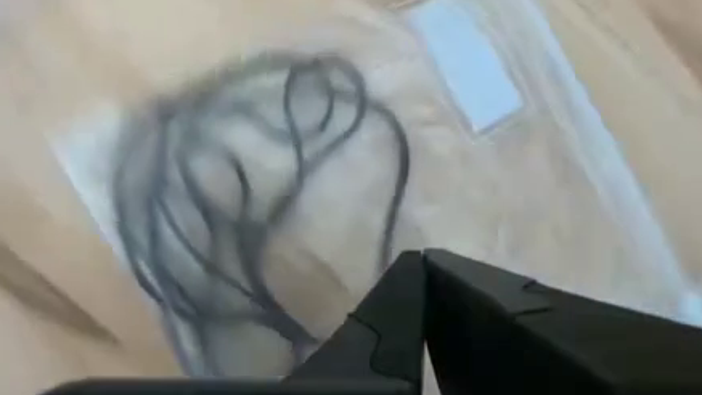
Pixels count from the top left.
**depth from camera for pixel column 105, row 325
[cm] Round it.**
Maybe 14 centimeters.

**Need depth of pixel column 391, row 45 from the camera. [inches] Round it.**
It's roughly 6 inches from the lens.

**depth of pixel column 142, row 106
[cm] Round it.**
14 centimeters.

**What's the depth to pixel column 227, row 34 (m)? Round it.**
Around 0.15 meters.

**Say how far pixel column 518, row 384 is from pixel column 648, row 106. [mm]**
Estimated: 151 millimeters.

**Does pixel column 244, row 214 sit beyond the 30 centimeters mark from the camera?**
No

